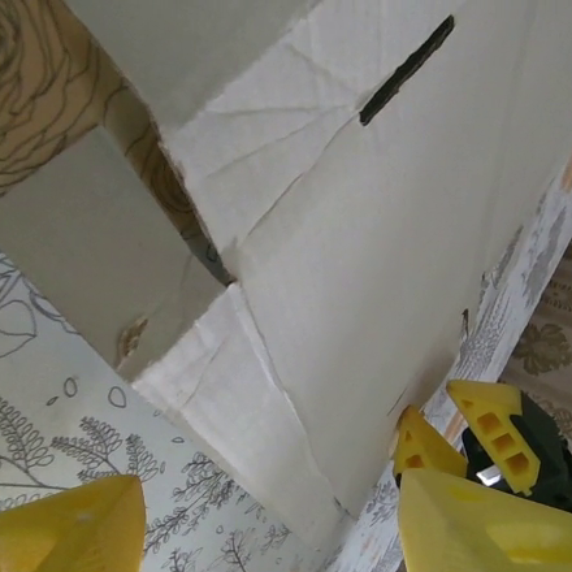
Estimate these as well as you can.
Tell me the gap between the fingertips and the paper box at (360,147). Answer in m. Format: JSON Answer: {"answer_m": 0.097}
